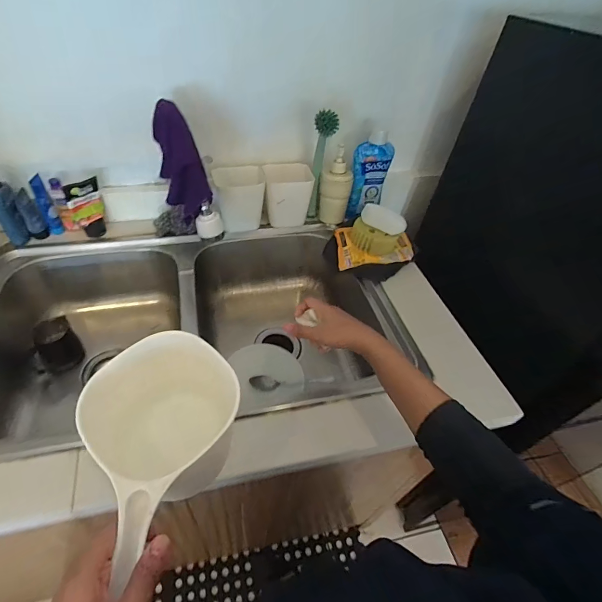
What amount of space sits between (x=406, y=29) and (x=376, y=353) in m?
0.703

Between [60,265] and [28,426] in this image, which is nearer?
[28,426]

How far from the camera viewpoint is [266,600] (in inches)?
17.75

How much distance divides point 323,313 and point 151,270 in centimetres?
49.3

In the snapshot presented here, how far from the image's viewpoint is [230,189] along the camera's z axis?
752mm

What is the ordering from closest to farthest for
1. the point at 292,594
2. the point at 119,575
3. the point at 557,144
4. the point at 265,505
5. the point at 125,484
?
the point at 119,575, the point at 125,484, the point at 292,594, the point at 557,144, the point at 265,505

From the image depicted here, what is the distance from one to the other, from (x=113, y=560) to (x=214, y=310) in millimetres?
682

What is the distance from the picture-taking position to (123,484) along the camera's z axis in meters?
0.294

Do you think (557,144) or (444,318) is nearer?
(557,144)

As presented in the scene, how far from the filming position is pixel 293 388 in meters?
0.748

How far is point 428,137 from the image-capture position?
90.2 centimetres

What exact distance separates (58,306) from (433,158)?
0.991 m

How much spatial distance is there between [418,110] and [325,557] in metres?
0.911

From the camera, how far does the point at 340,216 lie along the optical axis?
0.867m

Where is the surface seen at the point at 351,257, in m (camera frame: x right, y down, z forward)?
(0.109, -0.098, 0.774)

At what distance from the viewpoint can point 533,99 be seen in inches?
22.00

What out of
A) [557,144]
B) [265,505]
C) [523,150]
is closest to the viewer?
[557,144]

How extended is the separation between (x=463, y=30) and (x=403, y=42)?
0.395 feet

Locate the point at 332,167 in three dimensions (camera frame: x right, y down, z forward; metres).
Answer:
(0.072, -0.315, 0.807)

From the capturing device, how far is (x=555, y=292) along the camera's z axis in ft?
2.068

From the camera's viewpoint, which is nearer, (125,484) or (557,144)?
(125,484)

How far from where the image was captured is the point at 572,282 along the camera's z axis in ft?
1.945

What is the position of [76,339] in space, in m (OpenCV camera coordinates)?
(-0.501, 0.084, 0.742)
